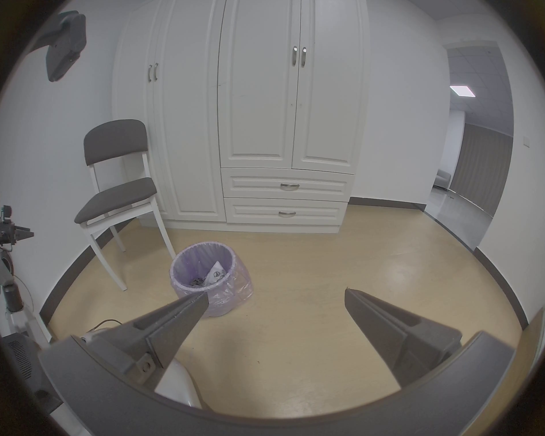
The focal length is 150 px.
In the depth comparison of point (184, 273) and point (261, 301), the closer one is point (184, 273).
The camera is separated from point (195, 104) by 60.3 cm.
Measured from the camera, point (141, 190) is 50.6 cm away.
The distance separating point (141, 190) and point (184, 273) is roughly 40.0 cm.
The range from the camera to point (336, 199) is 89.6 cm.
